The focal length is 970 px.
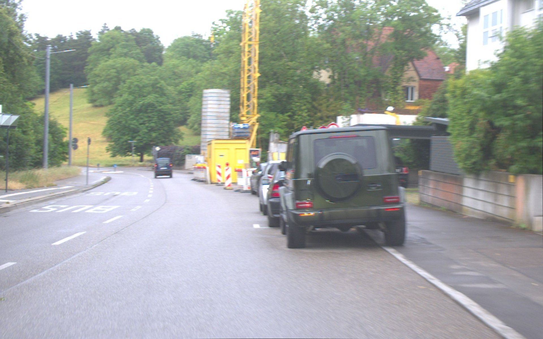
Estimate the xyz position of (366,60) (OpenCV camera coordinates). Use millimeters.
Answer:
(7608, -8297, 76480)

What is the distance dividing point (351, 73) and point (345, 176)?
64.4 metres

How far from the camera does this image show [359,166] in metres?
15.1

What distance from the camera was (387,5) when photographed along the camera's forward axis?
3038 inches

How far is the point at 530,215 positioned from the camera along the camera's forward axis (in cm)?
1844

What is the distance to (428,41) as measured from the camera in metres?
79.5

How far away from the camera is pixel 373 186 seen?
15.4 m

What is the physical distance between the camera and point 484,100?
61.3 ft

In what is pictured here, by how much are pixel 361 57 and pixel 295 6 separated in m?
6.55

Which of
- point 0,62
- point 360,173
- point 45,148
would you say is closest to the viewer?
point 360,173

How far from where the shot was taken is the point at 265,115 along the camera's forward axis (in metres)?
73.1

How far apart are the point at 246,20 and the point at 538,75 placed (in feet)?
206

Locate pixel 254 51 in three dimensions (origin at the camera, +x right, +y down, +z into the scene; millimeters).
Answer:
(-1125, -8547, 72905)

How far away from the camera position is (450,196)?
85.3 ft

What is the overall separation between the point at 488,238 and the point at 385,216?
257 cm

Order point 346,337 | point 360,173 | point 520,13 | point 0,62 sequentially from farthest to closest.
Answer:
point 0,62 > point 520,13 > point 360,173 > point 346,337

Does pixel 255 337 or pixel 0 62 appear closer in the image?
pixel 255 337

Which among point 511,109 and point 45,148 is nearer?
point 511,109

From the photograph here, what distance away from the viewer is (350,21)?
79.6 m

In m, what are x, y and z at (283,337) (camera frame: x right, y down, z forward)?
(0.12, 1.46, 8.31)

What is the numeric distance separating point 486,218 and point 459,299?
12187mm

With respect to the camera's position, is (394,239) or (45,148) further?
(45,148)

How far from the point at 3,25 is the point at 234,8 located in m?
23.9
